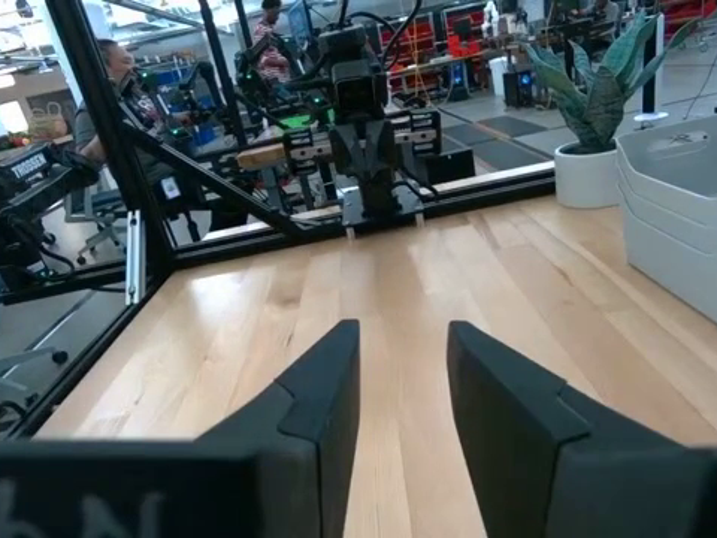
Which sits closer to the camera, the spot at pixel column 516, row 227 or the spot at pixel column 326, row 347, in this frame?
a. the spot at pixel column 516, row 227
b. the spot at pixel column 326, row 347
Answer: b.
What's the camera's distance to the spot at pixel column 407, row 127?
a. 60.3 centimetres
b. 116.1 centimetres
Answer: a.
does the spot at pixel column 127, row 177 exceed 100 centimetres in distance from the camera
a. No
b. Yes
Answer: a.
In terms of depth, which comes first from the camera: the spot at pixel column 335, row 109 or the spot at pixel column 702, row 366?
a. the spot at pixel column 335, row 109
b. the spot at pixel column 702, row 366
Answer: b.
